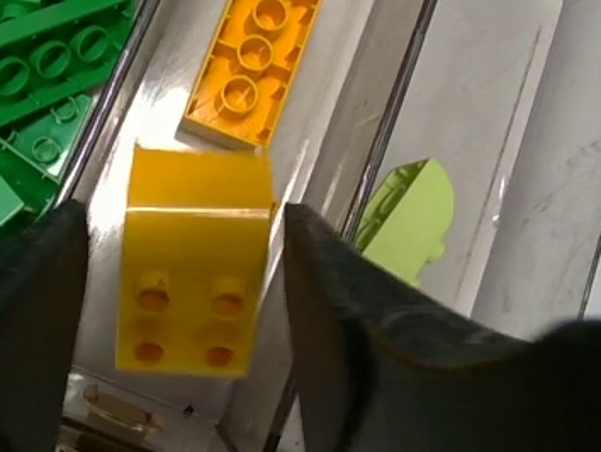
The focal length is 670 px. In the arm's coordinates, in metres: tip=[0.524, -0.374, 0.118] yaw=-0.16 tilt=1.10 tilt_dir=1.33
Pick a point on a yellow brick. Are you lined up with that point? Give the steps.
Yellow brick: pixel (199, 208)
Where the gripper would land, going straight down: (184, 217)
Offset right in the picture ≈ 0.001 m
Offset up in the picture ≈ -0.001 m
Picture right, in the arm's axes = (cos(yaw), sin(yaw)) = (cos(-0.16), sin(-0.16)) = (0.987, -0.159)
Picture up, in the arm's axes = (-sin(yaw), cos(yaw)) = (0.159, 0.987)
Move = offset right × picture right + offset up × picture up = 0.001 × (0.987, -0.159) + (-0.001) × (0.159, 0.987) = (0.001, -0.001) m
New position = tip + move = (0.524, -0.374) + (0.001, -0.001) = (0.525, -0.375) m
Distance to move = √(0.001² + (-0.001)²) = 0.001 m
Lined up (within 0.02 m)? 0.001 < 0.02, so yes
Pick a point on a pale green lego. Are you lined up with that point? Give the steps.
Pale green lego: pixel (408, 216)
Where the gripper would land, going straight down: (184, 217)
Offset right in the picture ≈ 0.083 m
Offset up in the picture ≈ 0.007 m
Picture right, in the arm's axes = (cos(yaw), sin(yaw)) = (cos(-0.16), sin(-0.16)) = (0.987, -0.159)
Picture up, in the arm's axes = (-sin(yaw), cos(yaw)) = (0.159, 0.987)
Move = offset right × picture right + offset up × picture up = 0.083 × (0.987, -0.159) + 0.007 × (0.159, 0.987) = (0.083, -0.006) m
New position = tip + move = (0.524, -0.374) + (0.083, -0.006) = (0.607, -0.380) m
Distance to move = √(0.083² + (-0.006)²) = 0.083 m
Lined up (within 0.02 m)? 0.083 ≥ 0.02, so no
